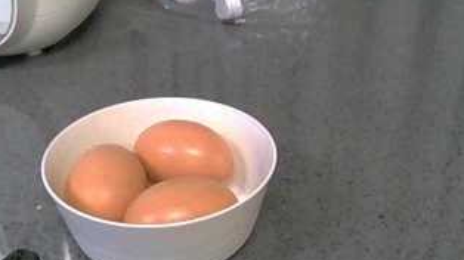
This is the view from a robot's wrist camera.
Give me the direct distance from the egg at (178, 200) to the white bowl at (173, 251). I get 2.3 cm.
Compute the depth of the egg at (178, 200) in camera coordinates. The egg at (178, 200) sits about 26.9 cm away.
How long is the egg at (178, 200) physically? Probably 4.8 cm.
